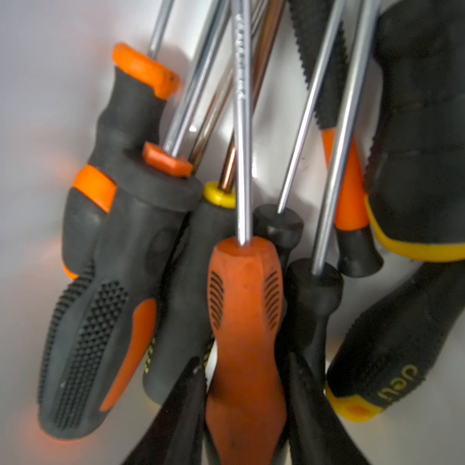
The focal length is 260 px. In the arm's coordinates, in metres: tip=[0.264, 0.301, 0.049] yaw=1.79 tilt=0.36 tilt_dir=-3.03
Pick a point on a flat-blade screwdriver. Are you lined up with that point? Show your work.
Flat-blade screwdriver: at (245, 407)
Where the gripper would land: (244, 375)
Offset right in the picture ≈ -0.001 m
Offset up in the picture ≈ 0.006 m (as if seen from straight overhead; perspective puts the point's pixel below the landing spot)
Picture right, in the arm's axes = (cos(yaw), sin(yaw)) = (cos(1.79), sin(1.79)) = (-0.217, 0.976)
Picture up, in the arm's axes = (-sin(yaw), cos(yaw)) = (-0.976, -0.217)
Move = offset right · picture right + offset up · picture up = -0.001 · (-0.217, 0.976) + 0.006 · (-0.976, -0.217) = (-0.006, -0.002) m
Target = tip + move = (0.264, 0.301) + (-0.006, -0.002) = (0.258, 0.299) m
Distance to move = √((-0.006)² + (-0.002)²) = 0.006 m
Lined up (within 0.02 m)? 0.006 < 0.02, so yes
